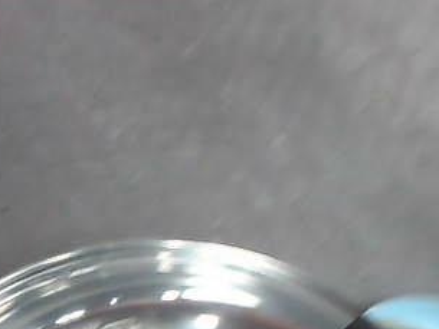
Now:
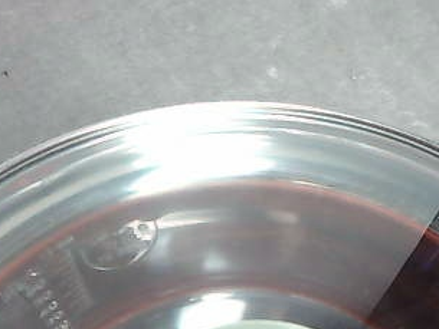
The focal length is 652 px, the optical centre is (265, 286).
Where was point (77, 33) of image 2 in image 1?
[66, 191]
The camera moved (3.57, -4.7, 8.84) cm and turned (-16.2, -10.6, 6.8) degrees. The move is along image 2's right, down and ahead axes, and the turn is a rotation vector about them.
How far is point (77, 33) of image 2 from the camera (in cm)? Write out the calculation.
Match in image 1: (66, 191)
Lens distortion: small
Without the rotation = (66, 191) rotated by (16.2, 10.6, -6.8) degrees = (161, 16)
Shift in x = 161 - 77 = 84 px
Pixels from centre = 161 - 265 = -104 px
Depth = (focal length * move right - pixels from centre * move ahead) / shift = (652 * 3.57 - (-104) * 8.84) / 84 = (2327.64 - (-919.36)) / 84 = 3247 / 84 = 38.7 cm
